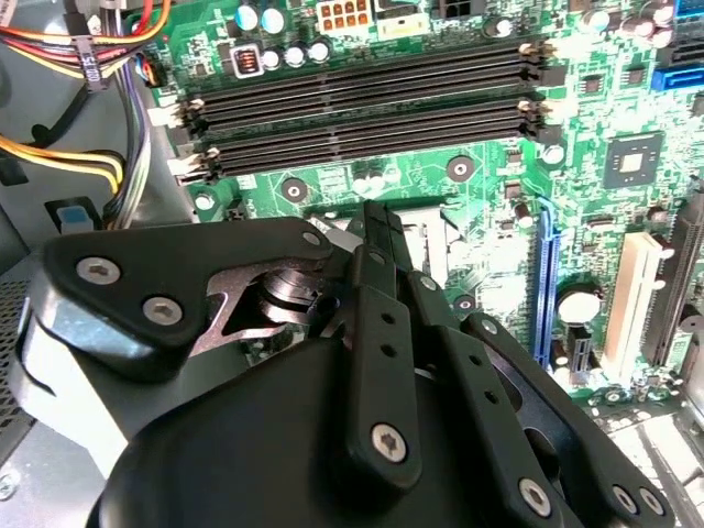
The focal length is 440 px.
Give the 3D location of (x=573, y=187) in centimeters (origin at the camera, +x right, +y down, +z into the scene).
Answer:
(9.6, -3.2, 18.7)

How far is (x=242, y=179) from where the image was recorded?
194mm

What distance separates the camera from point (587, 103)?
0.169 metres

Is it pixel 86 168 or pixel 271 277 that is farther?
pixel 86 168

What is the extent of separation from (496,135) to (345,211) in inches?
2.81

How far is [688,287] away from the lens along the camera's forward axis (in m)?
0.199

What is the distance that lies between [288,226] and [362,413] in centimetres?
6.4

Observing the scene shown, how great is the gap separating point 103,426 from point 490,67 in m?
0.161

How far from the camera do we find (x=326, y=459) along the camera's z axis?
0.213 feet

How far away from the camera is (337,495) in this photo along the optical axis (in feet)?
0.200

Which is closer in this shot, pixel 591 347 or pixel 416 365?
pixel 416 365

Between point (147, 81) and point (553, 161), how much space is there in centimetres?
16.5

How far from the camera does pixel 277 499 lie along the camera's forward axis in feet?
0.185

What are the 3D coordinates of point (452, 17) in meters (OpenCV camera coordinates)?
(0.034, -0.083, 0.146)

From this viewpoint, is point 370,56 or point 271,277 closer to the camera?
point 271,277

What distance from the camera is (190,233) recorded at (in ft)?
0.306

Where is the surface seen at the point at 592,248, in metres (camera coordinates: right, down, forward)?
(0.112, -0.006, 0.200)

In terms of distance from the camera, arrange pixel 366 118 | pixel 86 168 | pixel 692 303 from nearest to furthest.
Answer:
pixel 86 168
pixel 366 118
pixel 692 303

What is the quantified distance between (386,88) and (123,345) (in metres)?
0.135

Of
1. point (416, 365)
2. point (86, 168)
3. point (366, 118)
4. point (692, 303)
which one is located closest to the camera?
point (416, 365)

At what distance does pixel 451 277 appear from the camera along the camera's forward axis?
215 mm

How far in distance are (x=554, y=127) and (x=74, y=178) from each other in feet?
0.702

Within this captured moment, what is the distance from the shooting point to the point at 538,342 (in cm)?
22.0
